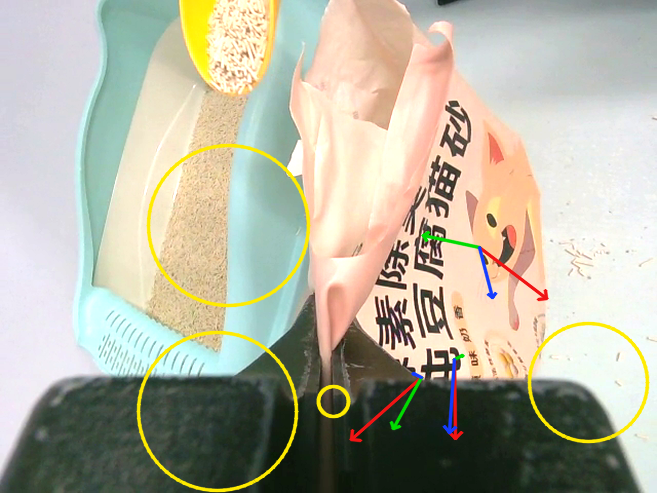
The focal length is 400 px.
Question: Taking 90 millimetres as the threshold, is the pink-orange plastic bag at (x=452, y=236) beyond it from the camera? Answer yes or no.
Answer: yes

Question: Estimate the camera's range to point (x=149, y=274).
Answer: 571 millimetres

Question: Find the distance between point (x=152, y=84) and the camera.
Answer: 522 millimetres

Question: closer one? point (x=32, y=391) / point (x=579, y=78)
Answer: point (x=579, y=78)

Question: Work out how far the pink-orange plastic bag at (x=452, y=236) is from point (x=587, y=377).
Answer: 200 millimetres

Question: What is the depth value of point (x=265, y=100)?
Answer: 309 millimetres

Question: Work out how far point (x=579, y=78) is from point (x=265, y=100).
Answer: 263 millimetres

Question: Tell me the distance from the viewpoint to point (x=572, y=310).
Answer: 316 millimetres

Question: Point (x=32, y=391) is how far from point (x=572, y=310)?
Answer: 650 millimetres

